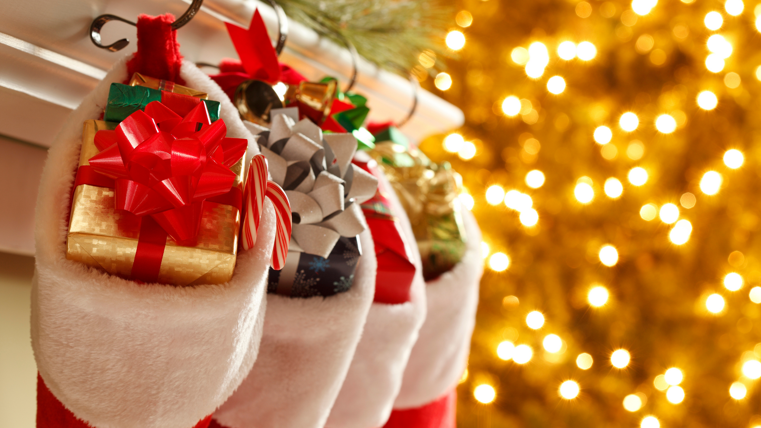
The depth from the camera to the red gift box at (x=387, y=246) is 0.462 metres.
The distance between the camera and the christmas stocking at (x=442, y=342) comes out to 0.572 metres.
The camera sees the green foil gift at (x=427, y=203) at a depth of 0.559 metres.
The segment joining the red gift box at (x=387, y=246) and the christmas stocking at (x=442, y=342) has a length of 0.162 metres.
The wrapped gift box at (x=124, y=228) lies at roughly 0.305 metres from the camera.
